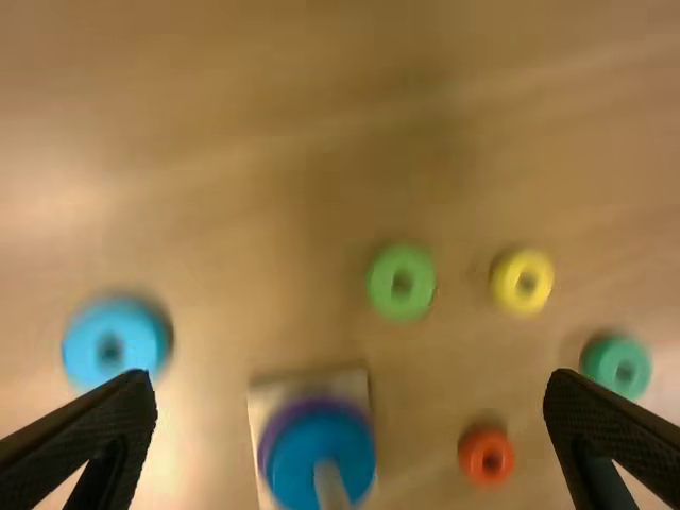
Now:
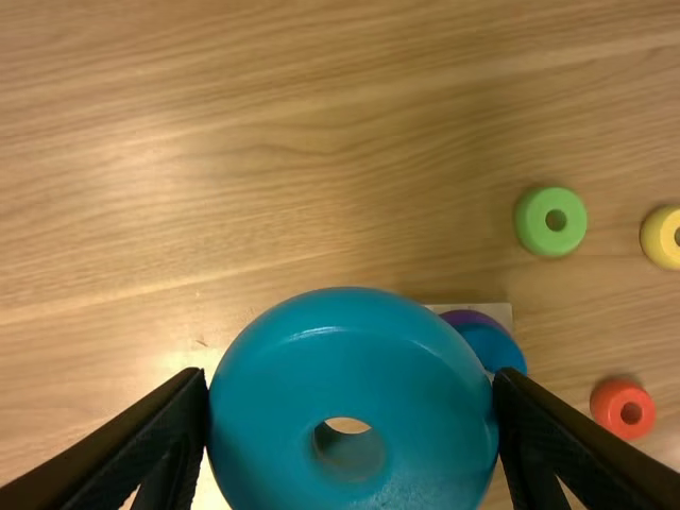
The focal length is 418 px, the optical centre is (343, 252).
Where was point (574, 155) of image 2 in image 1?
[420, 210]
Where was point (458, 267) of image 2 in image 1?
[312, 339]
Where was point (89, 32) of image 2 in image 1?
out of view
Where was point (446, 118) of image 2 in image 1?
[285, 186]
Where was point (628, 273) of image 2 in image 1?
[483, 320]
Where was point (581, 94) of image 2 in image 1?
[422, 147]
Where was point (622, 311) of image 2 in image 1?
[480, 358]
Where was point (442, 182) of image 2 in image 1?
[287, 253]
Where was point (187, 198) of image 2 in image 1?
out of view
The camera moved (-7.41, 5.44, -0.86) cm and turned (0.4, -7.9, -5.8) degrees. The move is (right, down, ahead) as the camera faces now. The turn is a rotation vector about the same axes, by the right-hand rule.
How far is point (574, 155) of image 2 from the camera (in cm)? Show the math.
In image 1: (420, 210)
Lens distortion: small
With the camera's turn undone = (420, 210) rotated by (-0.4, 7.9, 5.8) degrees = (485, 223)
Shift in x = 485 - 574 = -89 px
Pixels from centre = 485 - 343 = 142 px
Depth = (focal length × move right - pixels from centre × move ahead) / shift = (418 × (-7.41) - 142 × (-0.86)) / (-89) = (-3097.38 - (-122.12)) / (-89) = -2975.26 / (-89) = 33.4 cm
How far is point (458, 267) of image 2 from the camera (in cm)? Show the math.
In image 1: (312, 339)
Lens distortion: small
With the camera's turn undone = (312, 339) rotated by (-0.4, 7.9, 5.8) degrees = (361, 341)
Shift in x = 361 - 458 = -97 px
Pixels from centre = 361 - 343 = 18 px
Depth = (focal length × move right - pixels from centre × move ahead) / shift = (418 × (-7.41) - 18 × (-0.86)) / (-97) = (-3097.38 - (-15.48)) / (-97) = -3081.9 / (-97) = 31.8 cm
